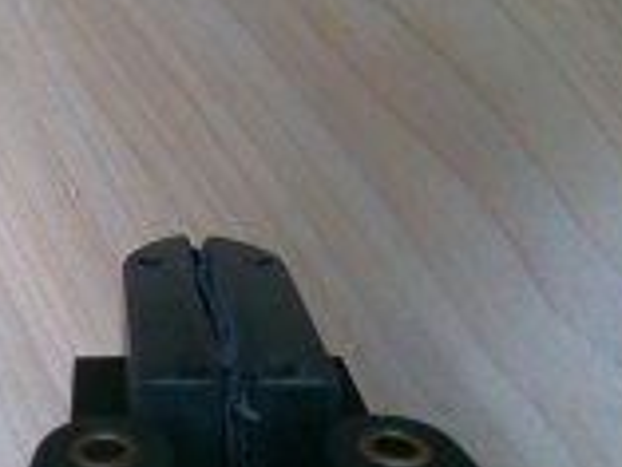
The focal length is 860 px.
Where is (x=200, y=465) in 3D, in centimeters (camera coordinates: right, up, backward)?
(-1.0, -2.2, -8.0)

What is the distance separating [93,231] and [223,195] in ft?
0.089

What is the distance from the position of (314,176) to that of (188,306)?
8.5cm

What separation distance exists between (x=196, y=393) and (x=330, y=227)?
9.8cm

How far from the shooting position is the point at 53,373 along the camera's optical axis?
0.533 ft

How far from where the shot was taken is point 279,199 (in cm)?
17.4

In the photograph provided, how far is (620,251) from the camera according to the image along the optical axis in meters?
0.182

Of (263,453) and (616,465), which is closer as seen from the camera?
(263,453)

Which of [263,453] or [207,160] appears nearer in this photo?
[263,453]

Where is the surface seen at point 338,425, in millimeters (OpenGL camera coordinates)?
(2, -17, -78)

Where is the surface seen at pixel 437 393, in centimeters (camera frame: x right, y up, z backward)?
(2.3, -3.1, -17.4)

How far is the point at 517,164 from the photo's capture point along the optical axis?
18.2cm

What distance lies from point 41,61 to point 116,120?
0.020 m

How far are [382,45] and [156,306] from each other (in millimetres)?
104

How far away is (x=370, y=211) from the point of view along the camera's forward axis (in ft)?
0.580

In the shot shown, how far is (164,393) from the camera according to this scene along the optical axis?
0.258 ft

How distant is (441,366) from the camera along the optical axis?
0.174 metres

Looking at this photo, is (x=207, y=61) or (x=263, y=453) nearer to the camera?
(x=263, y=453)

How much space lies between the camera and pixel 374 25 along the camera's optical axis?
18.2 centimetres

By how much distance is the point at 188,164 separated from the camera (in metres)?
0.173

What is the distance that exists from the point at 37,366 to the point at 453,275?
0.083m
